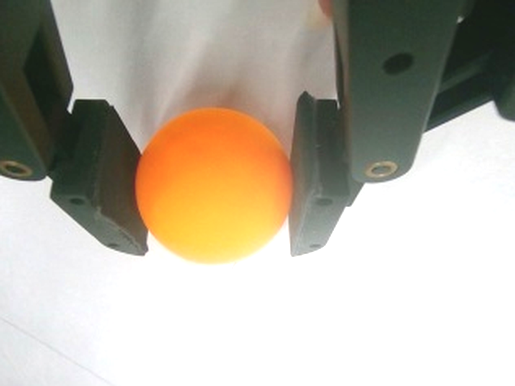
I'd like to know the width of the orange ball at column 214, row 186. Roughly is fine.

The orange ball at column 214, row 186 has a width of 0.03 m.

